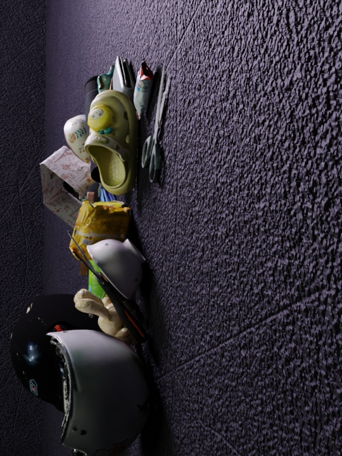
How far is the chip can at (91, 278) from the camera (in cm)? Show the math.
Edges: (114, 200), (95, 295)
Real span parallel to the image plane ≈ 19.5 cm
Span in the image = √((114 - 95)² + (295 - 200)²) = 97 px
Focal length ≈ 580 px
Distance from the camera = focal length × real span / span in the image = 580 × 19.5 / 97 = 116.6 cm
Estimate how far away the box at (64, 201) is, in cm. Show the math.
Edges: (66, 146), (66, 224)
Real span parallel to the image plane ≈ 18.1 cm
Span in the image = 224 - 146 = 78 px
Distance from the camera = focal length × real span / span in the image = 580 × 18.1 / 78 = 134.6 cm
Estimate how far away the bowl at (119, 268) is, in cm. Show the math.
Edges: (86, 246), (134, 294)
Real span parallel to the image plane ≈ 11.6 cm
Span in the image = √((134 - 86)² + (294 - 246)²) = 68 px
Distance from the camera = focal length × real span / span in the image = 580 × 11.6 / 68 = 98.9 cm
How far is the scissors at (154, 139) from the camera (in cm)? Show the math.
Edges: (161, 69), (150, 182)
Real span parallel to the image plane ≈ 17.6 cm
Span in the image = √((161 - 150)² + (182 - 69)²) = 114 px
Distance from the camera = focal length × real span / span in the image = 580 × 17.6 / 114 = 89.5 cm
